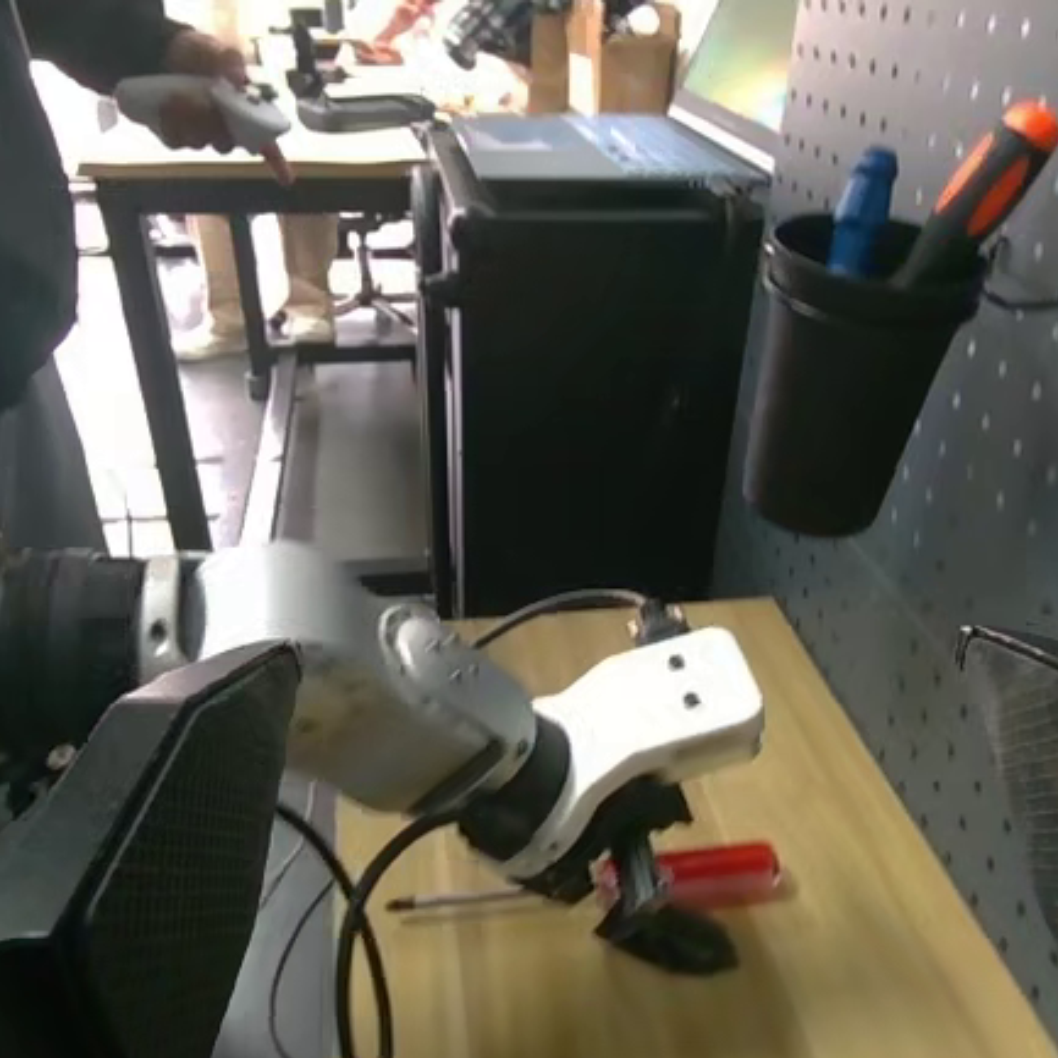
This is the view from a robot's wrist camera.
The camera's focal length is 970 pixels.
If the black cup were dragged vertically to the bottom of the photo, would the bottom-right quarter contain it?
Yes
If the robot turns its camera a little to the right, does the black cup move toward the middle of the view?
Yes
